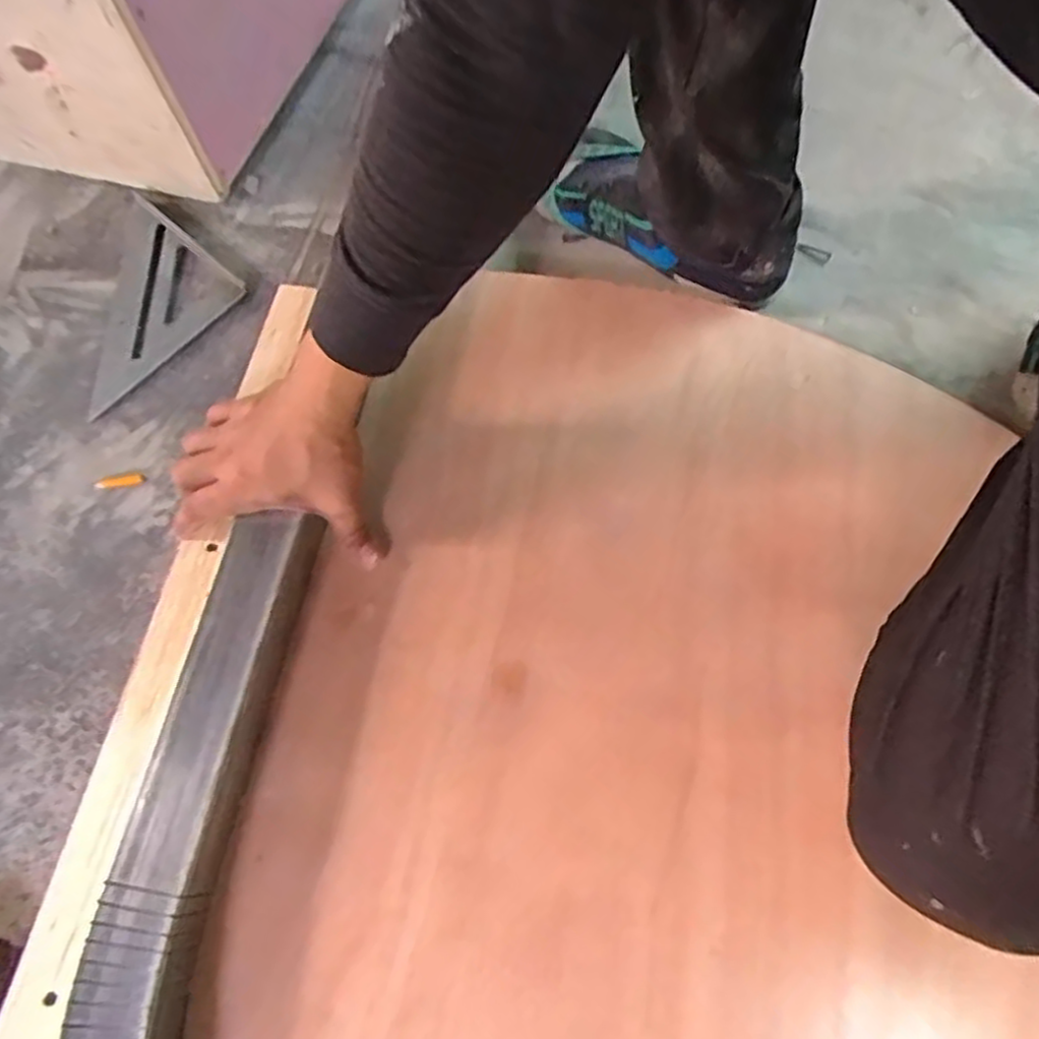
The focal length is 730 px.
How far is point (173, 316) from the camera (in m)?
0.666
